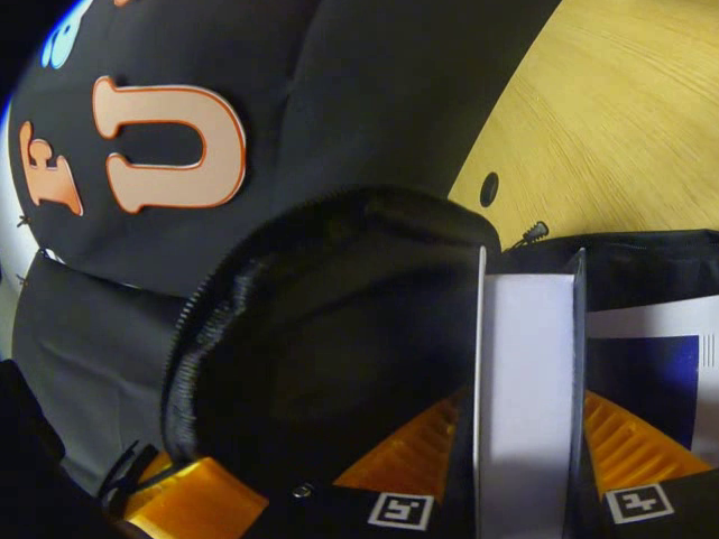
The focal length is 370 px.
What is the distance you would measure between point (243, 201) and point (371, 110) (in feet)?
0.899

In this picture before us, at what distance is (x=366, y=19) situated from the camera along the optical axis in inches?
13.51

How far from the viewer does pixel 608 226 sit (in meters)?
0.222

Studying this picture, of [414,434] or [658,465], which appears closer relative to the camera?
[658,465]

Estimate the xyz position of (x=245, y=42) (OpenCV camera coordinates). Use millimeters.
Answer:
(-182, -303, 354)

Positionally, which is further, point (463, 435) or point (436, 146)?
point (436, 146)

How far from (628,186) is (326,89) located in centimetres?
39.3

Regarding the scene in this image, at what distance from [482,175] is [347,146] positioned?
210 mm

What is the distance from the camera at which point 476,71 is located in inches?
16.16

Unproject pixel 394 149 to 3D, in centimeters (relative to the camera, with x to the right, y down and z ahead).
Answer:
(4.3, -20.6, 52.6)

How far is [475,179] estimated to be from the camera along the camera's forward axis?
50.9 centimetres

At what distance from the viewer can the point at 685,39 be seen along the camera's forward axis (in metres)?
0.128

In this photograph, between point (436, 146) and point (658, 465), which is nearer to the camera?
point (658, 465)

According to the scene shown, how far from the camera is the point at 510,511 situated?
8.9cm

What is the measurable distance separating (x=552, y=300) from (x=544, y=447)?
6.0 centimetres

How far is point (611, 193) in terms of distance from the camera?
0.727 feet

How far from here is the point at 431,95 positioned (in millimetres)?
446
